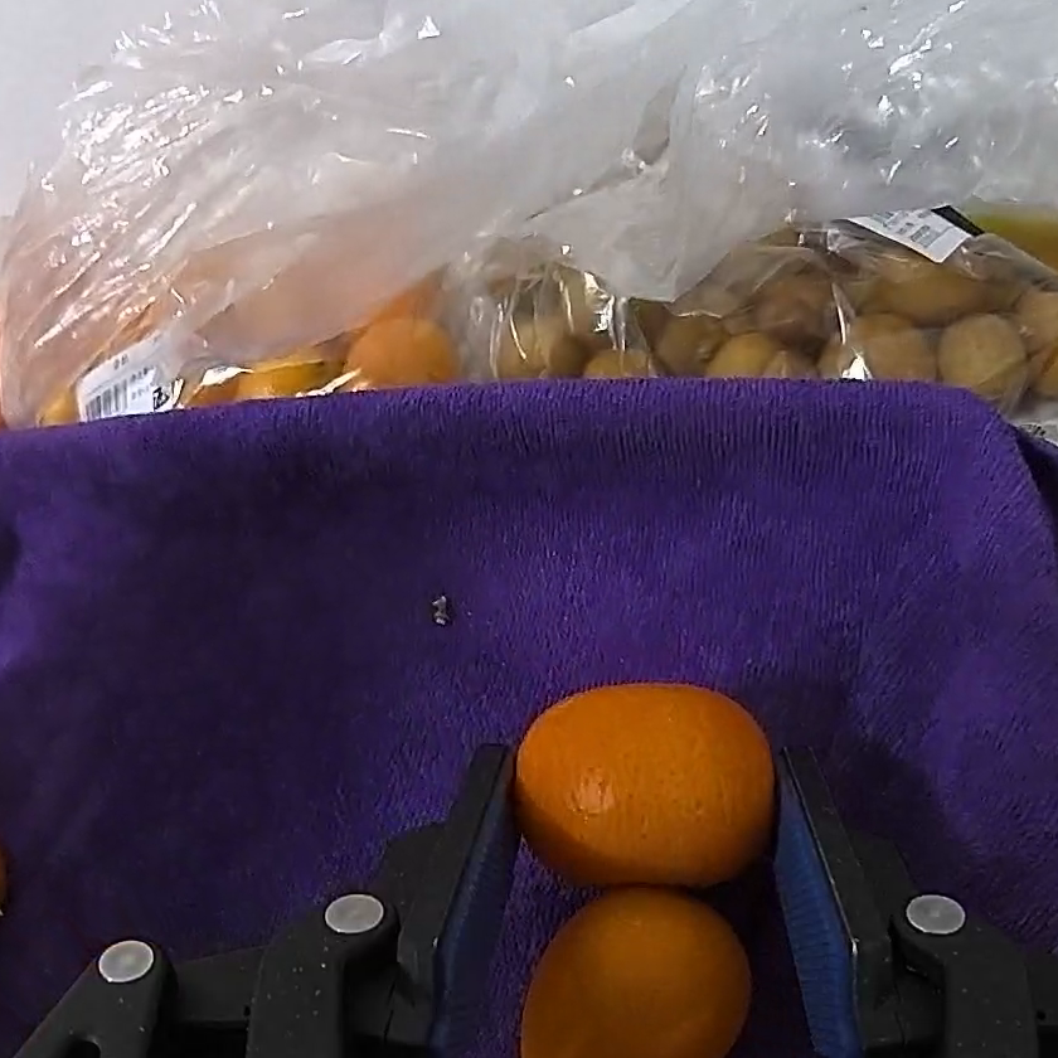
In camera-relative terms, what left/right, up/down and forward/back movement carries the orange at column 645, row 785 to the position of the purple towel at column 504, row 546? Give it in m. left 0.030, up 0.034, forward 0.065
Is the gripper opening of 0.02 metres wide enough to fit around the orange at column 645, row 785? no
